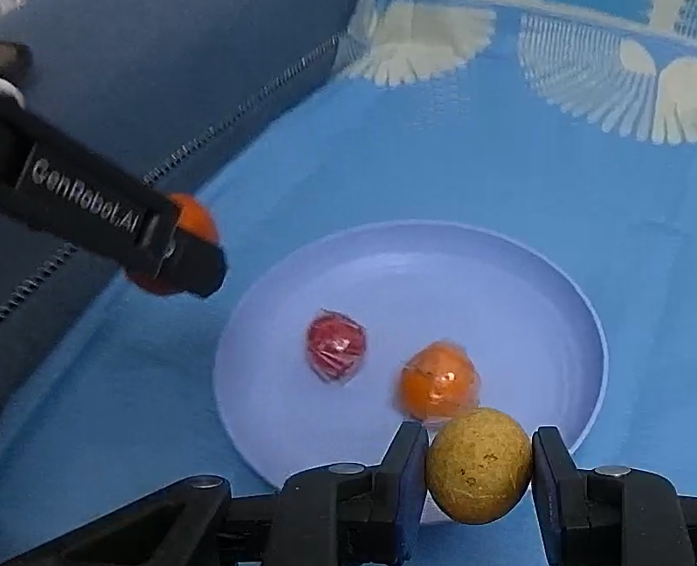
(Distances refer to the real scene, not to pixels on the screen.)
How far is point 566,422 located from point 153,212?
22.3cm

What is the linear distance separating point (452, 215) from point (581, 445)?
0.653 ft

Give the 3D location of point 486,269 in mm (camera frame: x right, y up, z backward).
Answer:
(81, 8, -380)

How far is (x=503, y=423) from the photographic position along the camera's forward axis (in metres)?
0.13

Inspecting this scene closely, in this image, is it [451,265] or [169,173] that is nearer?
[451,265]

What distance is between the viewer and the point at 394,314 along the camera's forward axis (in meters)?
0.37

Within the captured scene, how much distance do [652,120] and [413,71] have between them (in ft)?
0.77

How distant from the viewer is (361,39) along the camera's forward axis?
2.118 ft

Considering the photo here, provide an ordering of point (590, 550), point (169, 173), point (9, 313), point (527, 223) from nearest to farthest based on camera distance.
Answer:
point (590, 550) < point (9, 313) < point (527, 223) < point (169, 173)

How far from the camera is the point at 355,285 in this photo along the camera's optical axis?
15.39 inches

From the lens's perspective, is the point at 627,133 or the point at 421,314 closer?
the point at 421,314

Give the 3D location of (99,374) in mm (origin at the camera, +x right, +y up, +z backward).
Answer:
(-150, -52, -367)

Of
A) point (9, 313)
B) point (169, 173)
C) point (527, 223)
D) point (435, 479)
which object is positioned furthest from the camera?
point (169, 173)

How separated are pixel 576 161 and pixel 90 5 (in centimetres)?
39.1

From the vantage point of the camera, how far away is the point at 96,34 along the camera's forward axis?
0.41 m

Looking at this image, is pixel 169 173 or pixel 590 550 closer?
pixel 590 550

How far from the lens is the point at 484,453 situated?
0.413ft

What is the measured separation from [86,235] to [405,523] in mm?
90

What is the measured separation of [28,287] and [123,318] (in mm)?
65

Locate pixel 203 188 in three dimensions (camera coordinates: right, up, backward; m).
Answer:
(-0.114, 0.073, -0.500)

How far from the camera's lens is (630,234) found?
1.333 ft

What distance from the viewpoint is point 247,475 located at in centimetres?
31.0

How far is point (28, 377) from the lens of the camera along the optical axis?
14.23 inches
